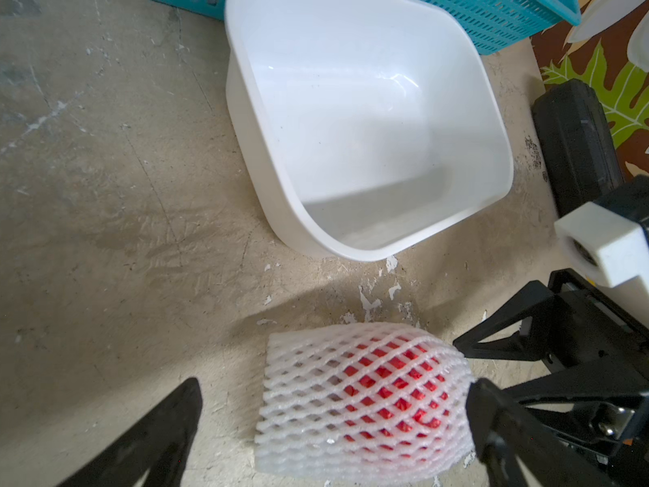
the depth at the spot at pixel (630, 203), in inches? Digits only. 5.0
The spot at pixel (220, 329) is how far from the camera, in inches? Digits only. 6.4
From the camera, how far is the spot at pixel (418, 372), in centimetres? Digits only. 14.6
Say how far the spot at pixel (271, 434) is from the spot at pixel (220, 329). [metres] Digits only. 0.060
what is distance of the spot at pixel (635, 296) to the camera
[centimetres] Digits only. 13.9
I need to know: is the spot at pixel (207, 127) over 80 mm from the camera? Yes.
